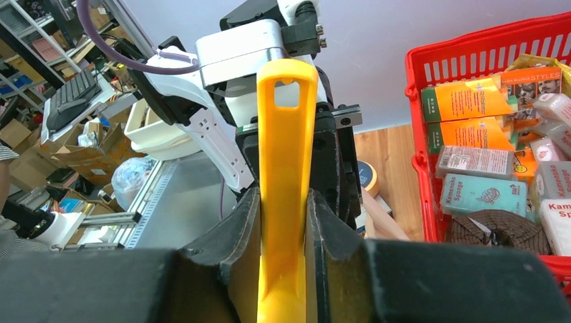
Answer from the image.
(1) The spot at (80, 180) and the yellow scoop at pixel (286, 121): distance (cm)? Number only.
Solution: 336.3
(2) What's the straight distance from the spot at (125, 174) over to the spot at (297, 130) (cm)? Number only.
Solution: 168.8
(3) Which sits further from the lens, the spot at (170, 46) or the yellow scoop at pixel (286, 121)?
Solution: spot at (170, 46)
